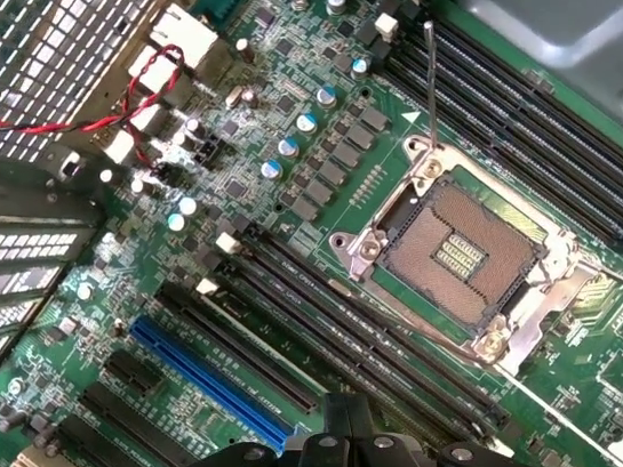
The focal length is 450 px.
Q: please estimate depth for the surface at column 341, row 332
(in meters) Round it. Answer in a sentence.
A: The camera sees the surface at column 341, row 332 at a depth of 0.21 m.
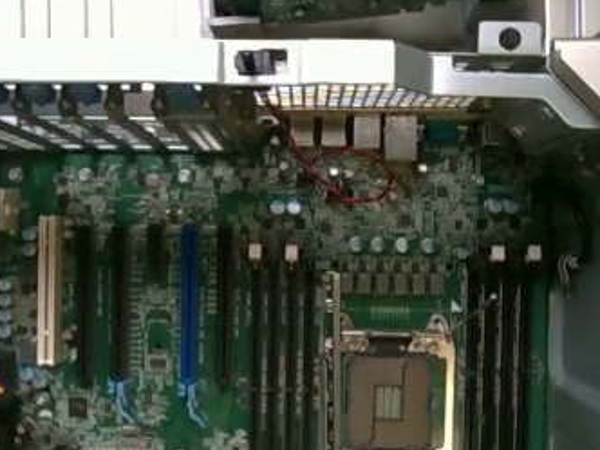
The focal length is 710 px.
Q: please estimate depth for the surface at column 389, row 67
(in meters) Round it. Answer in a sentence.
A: The camera sees the surface at column 389, row 67 at a depth of 0.27 m.
